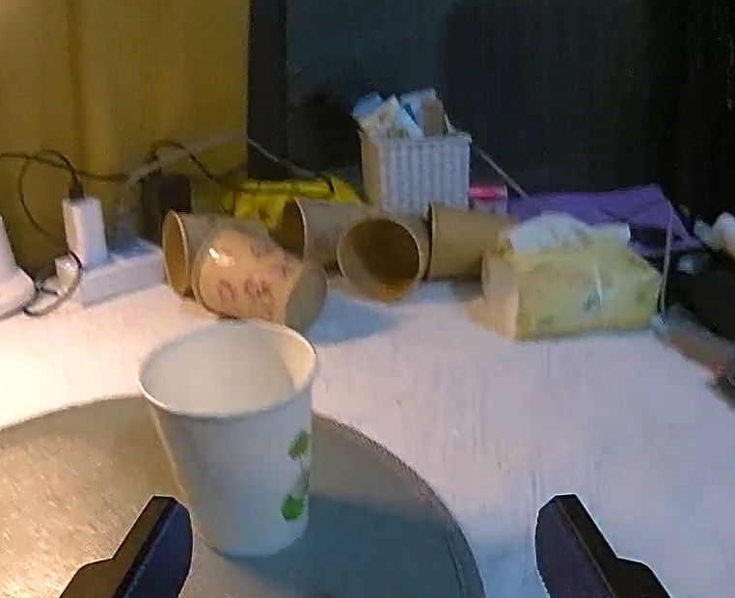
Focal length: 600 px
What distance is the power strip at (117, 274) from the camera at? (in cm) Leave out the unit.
51.4

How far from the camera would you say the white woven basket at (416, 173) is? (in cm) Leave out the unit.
57.9

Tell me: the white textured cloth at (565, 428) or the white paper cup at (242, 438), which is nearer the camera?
white paper cup

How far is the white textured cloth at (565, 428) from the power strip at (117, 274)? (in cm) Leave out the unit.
40.4

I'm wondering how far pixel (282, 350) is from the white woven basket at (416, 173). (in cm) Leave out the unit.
36.9

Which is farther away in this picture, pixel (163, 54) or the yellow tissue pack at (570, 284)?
pixel (163, 54)

